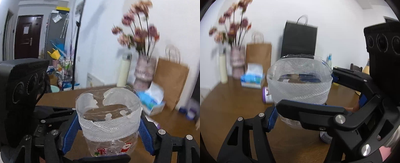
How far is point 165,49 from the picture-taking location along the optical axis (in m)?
0.534

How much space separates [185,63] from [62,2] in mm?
3484

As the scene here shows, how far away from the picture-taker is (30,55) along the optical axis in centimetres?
333.5

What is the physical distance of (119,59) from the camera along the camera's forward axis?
92.1cm

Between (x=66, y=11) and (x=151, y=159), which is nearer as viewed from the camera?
(x=151, y=159)

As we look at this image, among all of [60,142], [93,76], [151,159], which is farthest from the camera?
[93,76]

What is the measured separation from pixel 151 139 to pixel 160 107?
1.423ft

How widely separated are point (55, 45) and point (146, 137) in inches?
104.88

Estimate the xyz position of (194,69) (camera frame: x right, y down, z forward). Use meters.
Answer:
(0.528, -0.074, 0.387)

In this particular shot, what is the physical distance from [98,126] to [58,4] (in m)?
3.585

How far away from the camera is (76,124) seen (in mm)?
99

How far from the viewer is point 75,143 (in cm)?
24.2

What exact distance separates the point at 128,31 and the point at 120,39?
0.291 meters

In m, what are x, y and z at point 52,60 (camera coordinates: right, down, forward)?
(-1.186, -0.528, 2.331)

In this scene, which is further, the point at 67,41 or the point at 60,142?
the point at 67,41

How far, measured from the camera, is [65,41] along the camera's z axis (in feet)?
8.099

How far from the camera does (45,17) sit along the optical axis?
300.9 cm

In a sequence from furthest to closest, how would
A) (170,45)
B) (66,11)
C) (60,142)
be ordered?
(66,11), (170,45), (60,142)

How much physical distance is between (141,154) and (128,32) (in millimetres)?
858

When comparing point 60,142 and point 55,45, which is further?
point 55,45

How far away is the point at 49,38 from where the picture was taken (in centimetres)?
223.3

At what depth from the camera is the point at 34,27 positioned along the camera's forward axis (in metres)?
2.977

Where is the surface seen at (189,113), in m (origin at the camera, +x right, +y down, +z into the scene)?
(0.495, 0.175, 0.388)
